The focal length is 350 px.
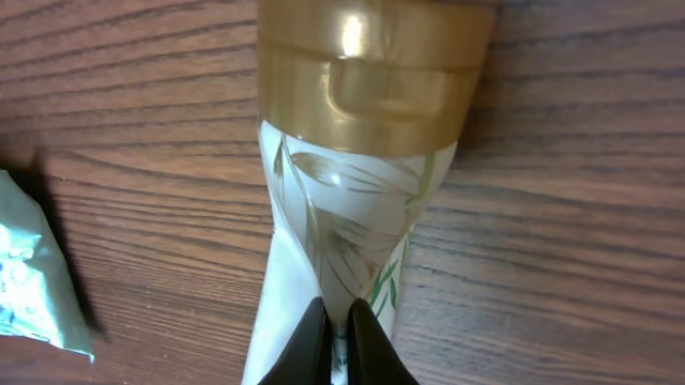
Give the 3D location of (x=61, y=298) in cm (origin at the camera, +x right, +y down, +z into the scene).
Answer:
(-14.6, 5.7, 18.1)

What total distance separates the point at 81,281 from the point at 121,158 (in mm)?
94

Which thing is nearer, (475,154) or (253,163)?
(475,154)

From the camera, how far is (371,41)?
0.304 ft

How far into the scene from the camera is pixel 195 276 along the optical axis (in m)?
0.165

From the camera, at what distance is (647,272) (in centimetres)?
11.0

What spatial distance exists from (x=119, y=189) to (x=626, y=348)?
0.211 meters

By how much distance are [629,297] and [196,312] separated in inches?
7.18

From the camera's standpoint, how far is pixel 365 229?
0.110 metres

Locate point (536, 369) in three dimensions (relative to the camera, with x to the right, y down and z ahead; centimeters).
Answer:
(7.9, 7.2, 13.7)

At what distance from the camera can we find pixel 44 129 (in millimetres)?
150

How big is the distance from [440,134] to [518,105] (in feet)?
0.077

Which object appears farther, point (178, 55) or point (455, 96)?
point (178, 55)

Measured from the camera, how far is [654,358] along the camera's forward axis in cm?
12.2

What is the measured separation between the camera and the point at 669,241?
0.342 ft

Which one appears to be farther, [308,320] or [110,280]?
[110,280]

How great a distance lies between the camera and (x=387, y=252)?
0.118m

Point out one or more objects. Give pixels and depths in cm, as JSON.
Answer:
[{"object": "gold cap", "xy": [368, 74], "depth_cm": 9.6}]
